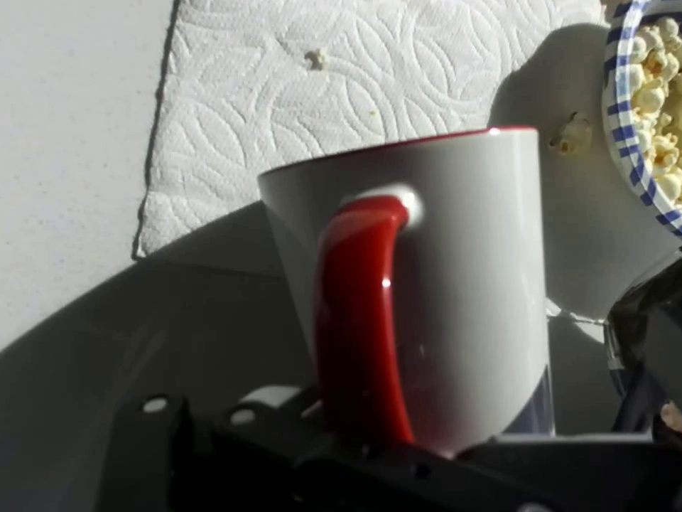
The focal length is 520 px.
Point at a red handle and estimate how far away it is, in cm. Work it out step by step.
Pixel: (365, 413)
Edge pixels: (315, 320), (392, 319)
Span in the image = √((392 - 315)² + (320 - 319)²) = 77 px
True span ≈ 1.5 cm
Depth = focal length · true span / span in the image = 520 · 1.5 / 77 = 10.1 cm
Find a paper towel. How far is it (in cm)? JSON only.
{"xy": [263, 109], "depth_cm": 19.8}
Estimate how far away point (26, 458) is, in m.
0.163
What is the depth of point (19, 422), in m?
0.162
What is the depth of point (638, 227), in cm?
29.1
